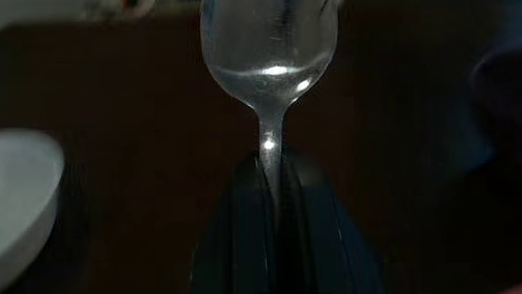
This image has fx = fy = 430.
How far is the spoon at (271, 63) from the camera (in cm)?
13.0
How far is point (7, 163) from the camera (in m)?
0.364
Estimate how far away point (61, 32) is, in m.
0.810
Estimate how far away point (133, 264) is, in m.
0.288
